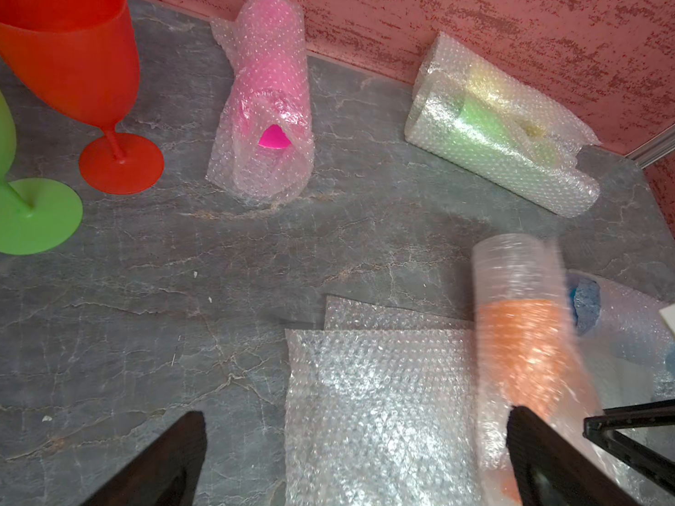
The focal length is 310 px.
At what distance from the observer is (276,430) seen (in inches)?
11.15

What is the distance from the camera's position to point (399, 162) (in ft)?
1.500

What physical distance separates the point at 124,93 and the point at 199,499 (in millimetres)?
305

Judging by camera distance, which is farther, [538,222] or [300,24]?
[538,222]

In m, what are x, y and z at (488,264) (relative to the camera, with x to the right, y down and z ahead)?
(0.177, 0.012, 0.347)

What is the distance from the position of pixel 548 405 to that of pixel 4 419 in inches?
17.46

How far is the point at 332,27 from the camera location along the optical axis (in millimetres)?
488

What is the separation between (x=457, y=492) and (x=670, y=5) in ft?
2.305

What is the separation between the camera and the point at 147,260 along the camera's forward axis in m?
0.313

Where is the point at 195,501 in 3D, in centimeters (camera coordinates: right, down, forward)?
(-11.1, 18.3, 25.2)

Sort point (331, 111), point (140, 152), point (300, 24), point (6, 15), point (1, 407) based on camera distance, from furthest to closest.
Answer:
point (331, 111) → point (300, 24) → point (140, 152) → point (1, 407) → point (6, 15)

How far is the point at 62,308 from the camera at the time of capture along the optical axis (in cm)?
28.0

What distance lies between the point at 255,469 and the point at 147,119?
1.206 ft

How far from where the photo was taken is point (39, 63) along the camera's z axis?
0.198 meters

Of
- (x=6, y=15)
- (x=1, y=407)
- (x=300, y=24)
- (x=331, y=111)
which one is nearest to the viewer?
(x=6, y=15)

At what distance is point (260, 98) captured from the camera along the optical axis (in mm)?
323

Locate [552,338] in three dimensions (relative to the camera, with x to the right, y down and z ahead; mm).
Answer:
(213, 79, 292)

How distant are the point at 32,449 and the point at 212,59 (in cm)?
43.6

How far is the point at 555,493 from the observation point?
76mm

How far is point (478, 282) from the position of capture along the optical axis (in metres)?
0.353

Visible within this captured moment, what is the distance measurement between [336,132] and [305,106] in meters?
0.111

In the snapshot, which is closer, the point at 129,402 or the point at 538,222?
the point at 129,402

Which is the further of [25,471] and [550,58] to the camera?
[550,58]
